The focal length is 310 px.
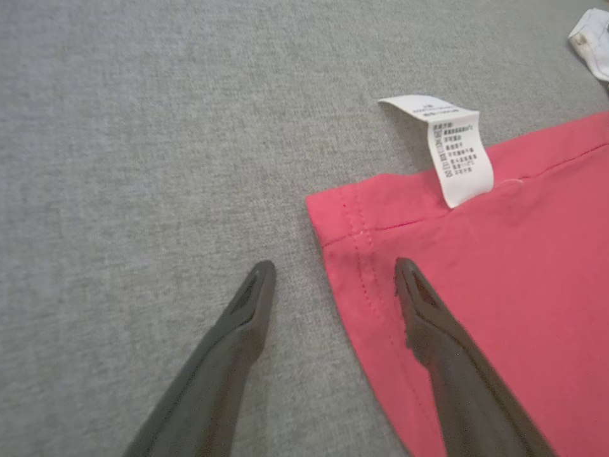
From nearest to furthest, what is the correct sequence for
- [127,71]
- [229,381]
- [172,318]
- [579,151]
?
[229,381] < [172,318] < [127,71] < [579,151]

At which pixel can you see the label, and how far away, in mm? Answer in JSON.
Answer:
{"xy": [463, 152], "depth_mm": 115}

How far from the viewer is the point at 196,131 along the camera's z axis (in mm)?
112

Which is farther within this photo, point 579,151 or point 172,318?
point 579,151

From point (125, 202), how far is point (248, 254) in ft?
0.131

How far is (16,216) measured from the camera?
3.58 inches

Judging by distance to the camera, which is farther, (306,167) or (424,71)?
(424,71)

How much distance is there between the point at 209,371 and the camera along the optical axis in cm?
6.9

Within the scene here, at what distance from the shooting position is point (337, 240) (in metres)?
0.105

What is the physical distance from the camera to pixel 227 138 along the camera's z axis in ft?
0.372

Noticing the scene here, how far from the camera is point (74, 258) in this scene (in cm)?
9.1

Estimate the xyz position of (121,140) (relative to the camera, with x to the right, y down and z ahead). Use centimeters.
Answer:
(-5.8, -2.8, 10.5)

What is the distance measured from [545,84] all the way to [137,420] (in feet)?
0.832

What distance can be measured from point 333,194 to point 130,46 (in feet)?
0.299

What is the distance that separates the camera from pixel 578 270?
12.2 centimetres

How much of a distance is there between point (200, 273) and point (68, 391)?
0.044 metres

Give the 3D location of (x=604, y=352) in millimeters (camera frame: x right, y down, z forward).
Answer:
(123, 51, 110)

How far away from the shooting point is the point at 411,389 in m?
0.098
